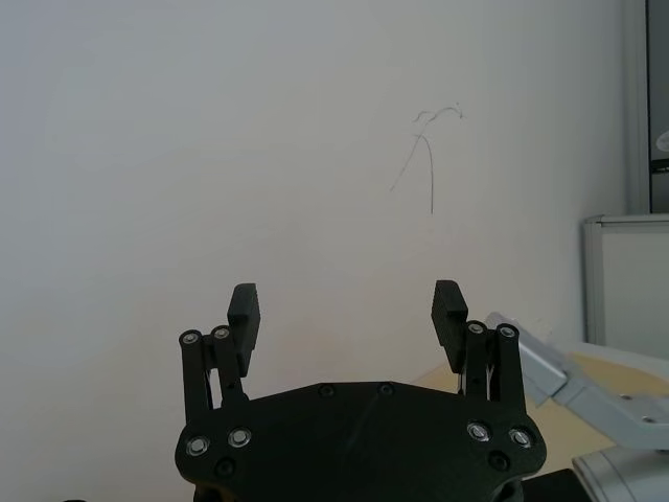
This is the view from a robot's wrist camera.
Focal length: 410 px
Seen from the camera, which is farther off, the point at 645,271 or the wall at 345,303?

the point at 645,271

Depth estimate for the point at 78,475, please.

0.322 meters

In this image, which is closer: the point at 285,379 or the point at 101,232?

the point at 101,232

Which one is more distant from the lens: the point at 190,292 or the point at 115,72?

the point at 190,292

